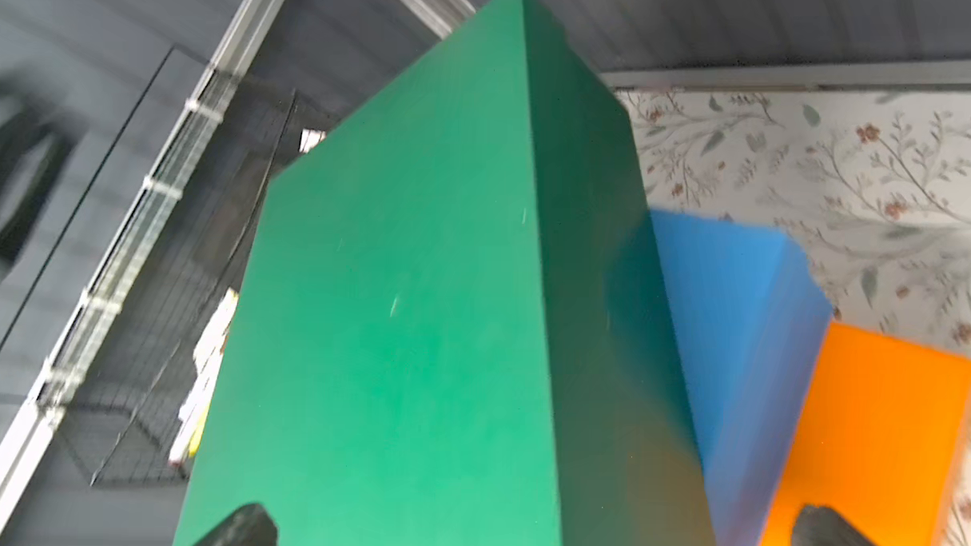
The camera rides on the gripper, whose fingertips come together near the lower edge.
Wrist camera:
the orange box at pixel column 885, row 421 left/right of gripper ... right
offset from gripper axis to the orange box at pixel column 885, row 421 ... 19.9 centimetres to the right; 14.3 centimetres down
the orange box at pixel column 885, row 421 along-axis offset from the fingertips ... 17.3 centimetres
